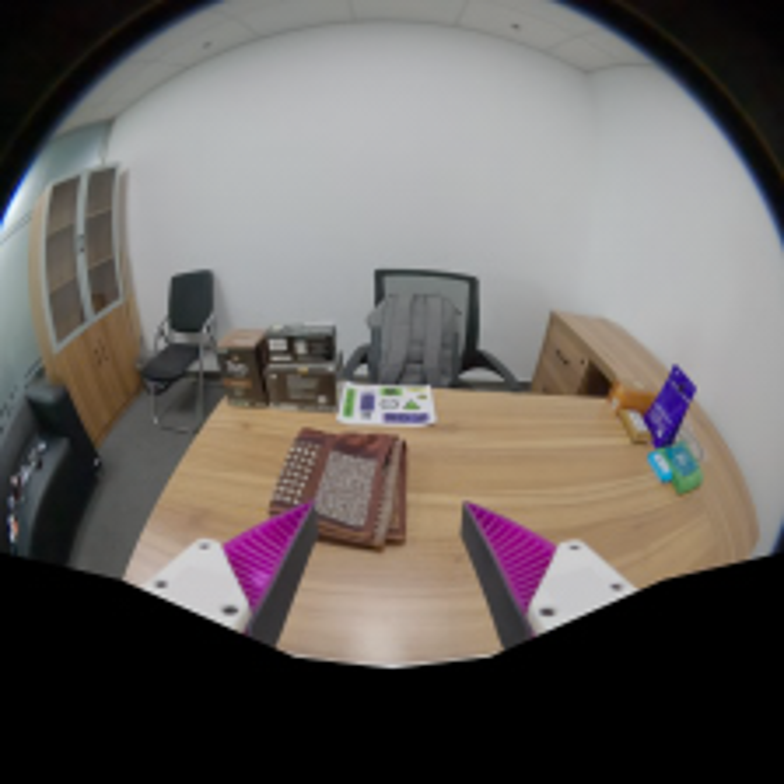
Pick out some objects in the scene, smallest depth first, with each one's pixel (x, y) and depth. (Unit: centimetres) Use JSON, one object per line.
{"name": "brown folded cloth", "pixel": [355, 484], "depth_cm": 42.1}
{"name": "brown cardboard box", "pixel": [239, 355], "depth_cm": 53.2}
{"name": "brown cardboard box", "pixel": [295, 386], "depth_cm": 57.3}
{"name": "orange box", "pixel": [624, 393], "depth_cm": 61.6}
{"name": "white sticker sheet", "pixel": [358, 404], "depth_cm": 63.5}
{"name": "gray backpack", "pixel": [414, 337], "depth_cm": 104.0}
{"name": "black office chair", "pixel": [463, 292], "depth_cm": 115.1}
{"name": "wooden cabinet", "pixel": [565, 362], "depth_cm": 119.6}
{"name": "black office chair", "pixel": [187, 330], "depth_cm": 158.1}

